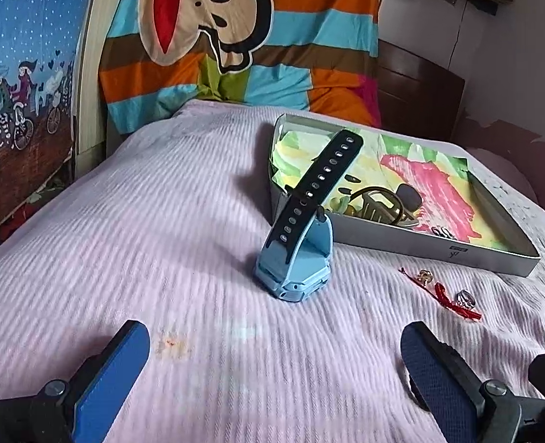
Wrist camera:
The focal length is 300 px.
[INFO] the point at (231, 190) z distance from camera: 242 mm
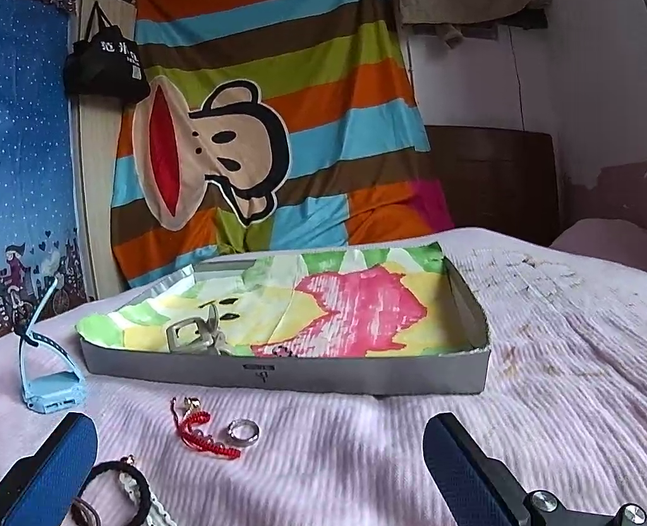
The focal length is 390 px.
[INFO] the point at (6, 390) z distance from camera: 221 mm
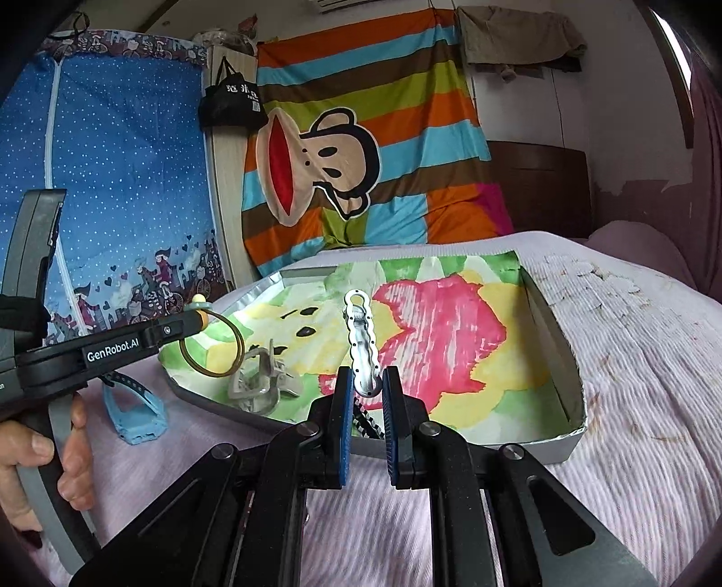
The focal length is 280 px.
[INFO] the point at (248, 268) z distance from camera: 1363 mm
